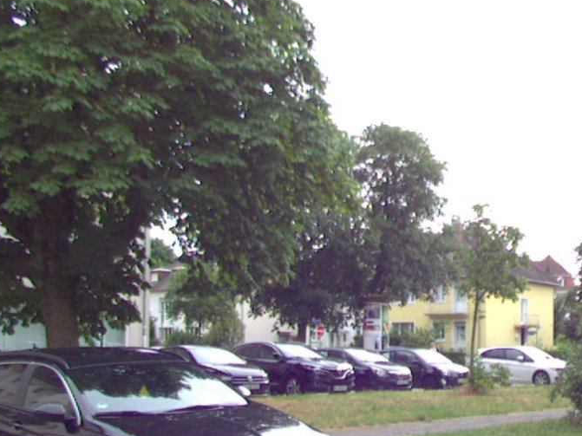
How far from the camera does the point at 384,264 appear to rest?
156 ft

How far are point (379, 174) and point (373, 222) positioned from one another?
5774mm

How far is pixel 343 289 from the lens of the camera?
48398mm

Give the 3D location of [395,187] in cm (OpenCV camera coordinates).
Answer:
(613, -170, 5012)

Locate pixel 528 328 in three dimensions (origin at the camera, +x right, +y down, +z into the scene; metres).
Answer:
(18.57, 8.22, 65.40)

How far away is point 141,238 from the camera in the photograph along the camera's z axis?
1845cm

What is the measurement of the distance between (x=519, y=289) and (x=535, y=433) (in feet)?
35.8

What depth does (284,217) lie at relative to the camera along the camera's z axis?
1831 centimetres

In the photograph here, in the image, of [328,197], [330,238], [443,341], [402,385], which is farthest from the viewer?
[443,341]

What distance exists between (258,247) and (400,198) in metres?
33.3

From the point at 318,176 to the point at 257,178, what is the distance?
2.14 metres

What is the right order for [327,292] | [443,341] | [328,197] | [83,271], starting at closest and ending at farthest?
[83,271] < [328,197] < [327,292] < [443,341]

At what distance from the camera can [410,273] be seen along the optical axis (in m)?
47.6

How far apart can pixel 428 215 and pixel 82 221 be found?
3643 centimetres

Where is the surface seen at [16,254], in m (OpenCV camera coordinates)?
(-5.53, 0.78, 18.72)

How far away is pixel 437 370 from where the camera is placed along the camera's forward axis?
26510mm

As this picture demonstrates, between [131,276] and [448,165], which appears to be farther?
[448,165]

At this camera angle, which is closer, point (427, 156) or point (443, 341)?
point (427, 156)

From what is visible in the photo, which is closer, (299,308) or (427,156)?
(299,308)

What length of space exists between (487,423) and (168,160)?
280 inches

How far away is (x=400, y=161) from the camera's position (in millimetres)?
47881

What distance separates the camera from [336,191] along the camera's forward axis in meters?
19.4

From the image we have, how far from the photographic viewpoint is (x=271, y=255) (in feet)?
57.7
